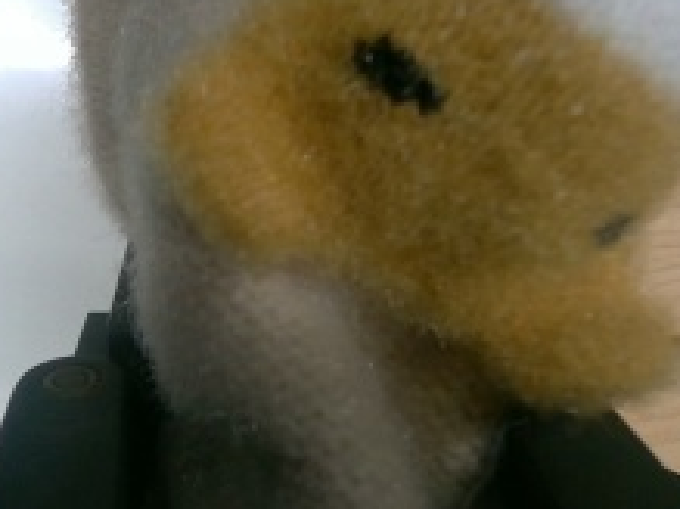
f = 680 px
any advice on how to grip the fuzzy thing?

Close gently with light force, since it looks soft and will likely squash.

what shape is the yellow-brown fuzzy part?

It's broad and rounded, with soft bulging edges.

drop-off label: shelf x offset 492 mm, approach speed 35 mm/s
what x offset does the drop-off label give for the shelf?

The shelf x offset is 492 mm.

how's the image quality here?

It's soft and a bit blurry, with a bright washed-out patch at the upper left.

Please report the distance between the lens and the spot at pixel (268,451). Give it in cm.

6.4cm

